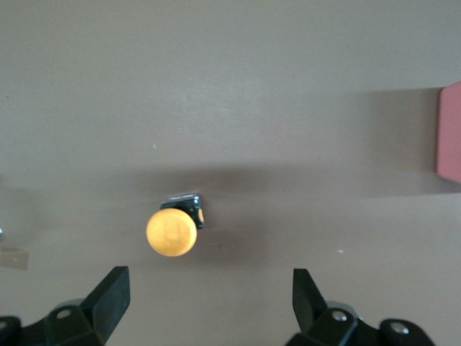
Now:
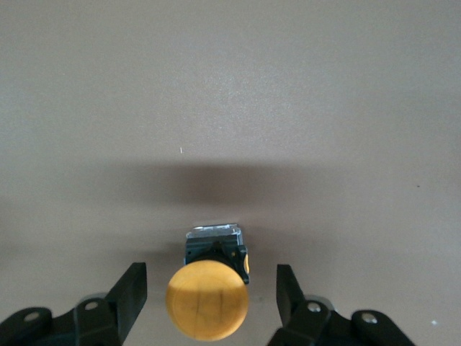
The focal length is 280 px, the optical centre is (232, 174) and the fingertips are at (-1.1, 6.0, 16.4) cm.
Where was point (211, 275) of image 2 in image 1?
[171, 215]
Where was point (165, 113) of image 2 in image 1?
[141, 122]
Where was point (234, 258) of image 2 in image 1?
[192, 212]
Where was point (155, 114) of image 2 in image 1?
[135, 123]
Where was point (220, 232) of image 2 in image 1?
[185, 198]
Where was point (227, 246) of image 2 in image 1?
[187, 205]
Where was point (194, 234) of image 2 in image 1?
[167, 201]
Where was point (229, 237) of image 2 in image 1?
[189, 200]
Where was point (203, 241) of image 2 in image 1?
[172, 203]
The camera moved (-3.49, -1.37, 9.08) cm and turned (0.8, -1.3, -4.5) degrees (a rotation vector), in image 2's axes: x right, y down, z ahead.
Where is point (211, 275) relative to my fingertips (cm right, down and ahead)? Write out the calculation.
Same point in image 1: (171, 215)
Lens distortion: small
Without the rotation = (171, 215) rotated by (-0.8, 1.3, 4.5) degrees = (174, 214)
Parallax in y = 214 - 275 = -61 px
Pixels from centre = 214 - 174 = 40 px
Depth = (focal length * move down - pixels from centre * move ahead) / parallax = (280 * (-1.37) - 40 * 9.08) / (-61) = (-383.6 - 363.2) / (-61) = -746.8 / (-61) = 12.2 cm
Right of the camera = (x - centre x) * depth / focal length = (211 - 232) * 12.2 / 280 = -0.9 cm
Down from the camera = (y - centre y) * depth / focal length = (275 - 174) * 12.2 / 280 = 4.4 cm
From the fingertips = (right, down, depth) - fingertips = (-0.9, 4.4, 12.2) - (-1.1, 6.0, 16.4) = (0.2, -1.6, -4.2) cm
Would the fingertips close on that exact spot? no
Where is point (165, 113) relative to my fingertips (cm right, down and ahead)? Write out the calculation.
Same point in image 1: (141, 122)
Lens distortion: small
Without the rotation = (141, 122) rotated by (-0.8, 1.3, 4.5) degrees = (152, 120)
Parallax in x = 152 - 165 = -13 px
Pixels from centre = 152 - 232 = -80 px
Depth = (focal length * move right - pixels from centre * move ahead) / parallax = (280 * (-3.49) - (-80) * 9.08) / (-13) = (-977.2 - (-726.4)) / (-13) = -250.8 / (-13) = 19.3 cm
Right of the camera = (x - centre x) * depth / focal length = (165 - 232) * 19.3 / 280 = -4.6 cm
Down from the camera = (y - centre y) * depth / focal length = (113 - 174) * 19.3 / 280 = -4.2 cm
From the fingertips = (right, down, depth) - fingertips = (-4.6, -4.2, 19.3) - (-1.1, 6.0, 16.4) = (-3.5, -10.2, 2.9) cm
Would the fingertips close on that exact spot? no
